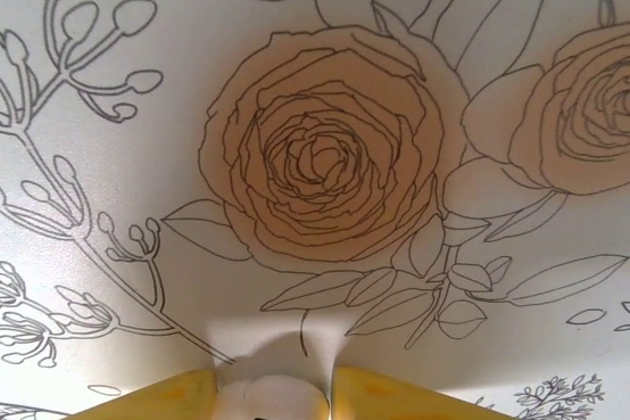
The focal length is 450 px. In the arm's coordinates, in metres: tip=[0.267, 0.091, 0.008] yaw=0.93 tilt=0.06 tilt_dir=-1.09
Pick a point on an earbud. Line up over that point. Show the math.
Earbud: at (274, 416)
Going straight down, the gripper lands at: (275, 388)
Offset right in the picture ≈ 0.001 m
Offset up in the picture ≈ 0.001 m
Picture right, in the arm's axes = (cos(yaw), sin(yaw)) = (cos(0.93), sin(0.93)) = (0.598, 0.802)
Picture up, in the arm's axes = (-sin(yaw), cos(yaw)) = (-0.802, 0.598)
Move = offset right * picture right + offset up * picture up = 0.001 * (0.598, 0.802) + 0.001 * (-0.802, 0.598) = (0.000, 0.001) m
Target = tip + move = (0.267, 0.091) + (0.000, 0.001) = (0.267, 0.092) m
Length of the move = sqrt(0.000^2 + 0.001^2) = 0.001 m
Lined up already (within 0.02 m)? 0.001 < 0.02, so yes
